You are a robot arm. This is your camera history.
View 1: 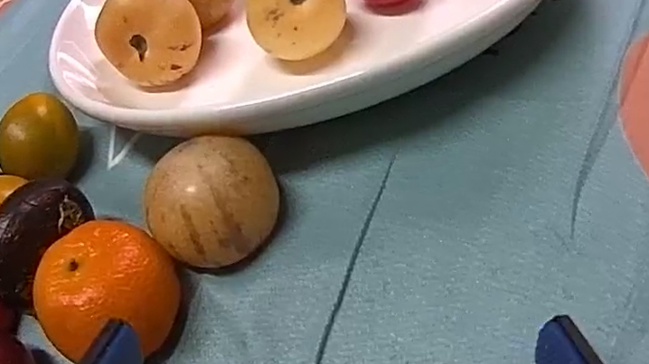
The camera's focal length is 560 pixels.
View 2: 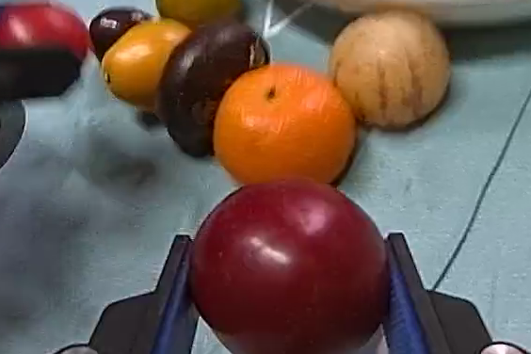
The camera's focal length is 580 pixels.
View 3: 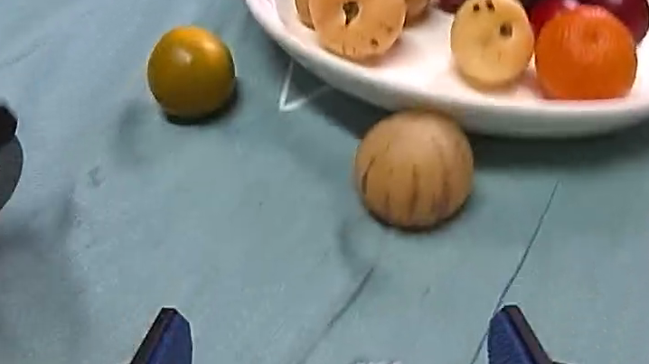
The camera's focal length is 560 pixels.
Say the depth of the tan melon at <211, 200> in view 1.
Somewhere near 15.0 centimetres.

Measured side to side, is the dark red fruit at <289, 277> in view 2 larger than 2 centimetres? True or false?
True.

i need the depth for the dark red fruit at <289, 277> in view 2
I'd estimate 9.4 centimetres.

